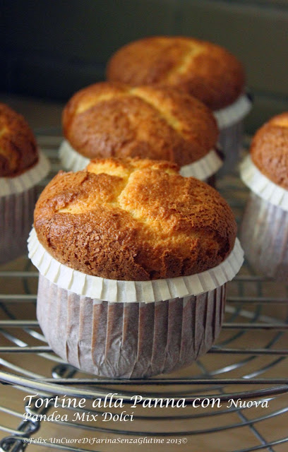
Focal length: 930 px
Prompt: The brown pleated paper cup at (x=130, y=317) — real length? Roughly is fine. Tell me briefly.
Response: It's 0.06 m long.

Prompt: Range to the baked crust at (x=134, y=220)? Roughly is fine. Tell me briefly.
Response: Depth: 0.32 m.

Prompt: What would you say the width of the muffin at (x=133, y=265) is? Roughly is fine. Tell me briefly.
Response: It measures about 0.07 m.

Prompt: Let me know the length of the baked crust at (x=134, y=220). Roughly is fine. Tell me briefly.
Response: I'd say 0.07 m.

